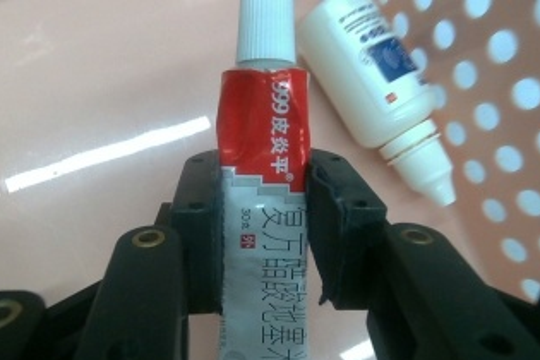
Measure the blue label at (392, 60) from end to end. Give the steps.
Actual span: about 1.4 cm
Opposite edges: (380, 41), (402, 76)
Apparent span = sqrt((402 - 380)^2 + (76 - 41)^2) = 41 px
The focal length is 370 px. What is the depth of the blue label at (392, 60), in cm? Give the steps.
Depth = focal length * actual span / apparent span = 370 * 1.4 / 41 = 12.6 cm
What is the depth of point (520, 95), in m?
0.10
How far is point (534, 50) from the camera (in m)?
0.10
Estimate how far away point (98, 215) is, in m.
0.14
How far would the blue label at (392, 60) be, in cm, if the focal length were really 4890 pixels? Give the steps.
Depth = focal length * actual span / apparent span = 4890 * 1.4 / 41 = 167.0 cm
